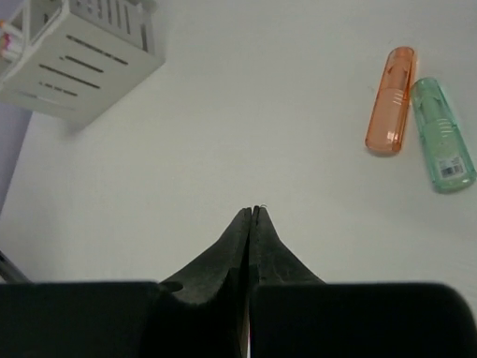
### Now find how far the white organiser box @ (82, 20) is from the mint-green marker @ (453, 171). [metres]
Approximately 0.40 m.

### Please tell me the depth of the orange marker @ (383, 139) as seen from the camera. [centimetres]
Approximately 28 cm.

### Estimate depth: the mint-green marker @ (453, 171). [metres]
Approximately 0.24 m.

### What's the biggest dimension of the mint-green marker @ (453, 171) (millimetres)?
Approximately 84 mm.

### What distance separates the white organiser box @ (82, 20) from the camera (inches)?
Approximately 16 in.

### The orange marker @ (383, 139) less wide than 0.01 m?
No.

